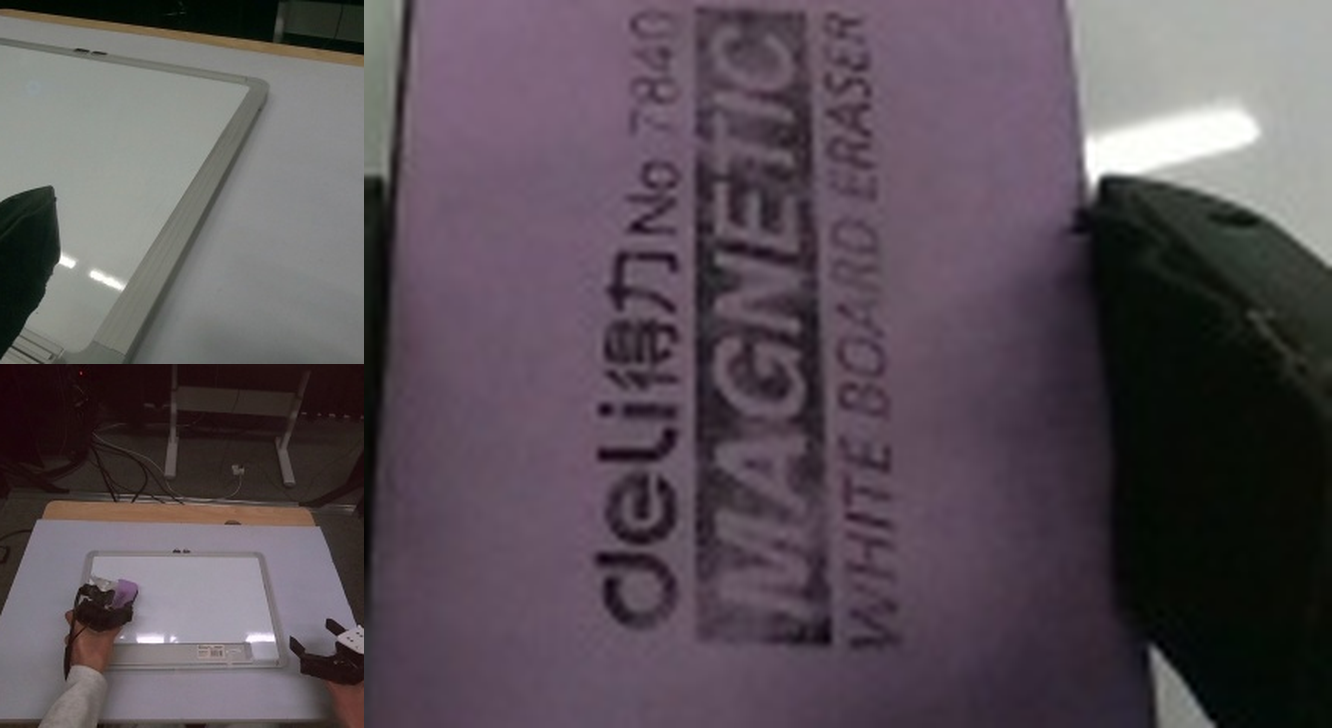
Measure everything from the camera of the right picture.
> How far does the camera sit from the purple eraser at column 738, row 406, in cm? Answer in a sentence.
Relative to the camera, the purple eraser at column 738, row 406 sits at a depth of 8.6 centimeters.
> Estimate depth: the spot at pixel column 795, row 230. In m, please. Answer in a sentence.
The spot at pixel column 795, row 230 sits 0.091 meters from the camera.
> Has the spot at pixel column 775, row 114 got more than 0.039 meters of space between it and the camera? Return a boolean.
True
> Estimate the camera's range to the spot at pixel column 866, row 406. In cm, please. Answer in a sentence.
Along the camera's viewing axis, the spot at pixel column 866, row 406 is 8.8 centimeters out.
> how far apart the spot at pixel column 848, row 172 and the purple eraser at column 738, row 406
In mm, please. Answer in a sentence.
The distance separating the spot at pixel column 848, row 172 and the purple eraser at column 738, row 406 is roughly 18 millimeters.
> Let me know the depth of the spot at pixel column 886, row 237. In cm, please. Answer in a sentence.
The spot at pixel column 886, row 237 sits 9.2 centimeters from the camera.
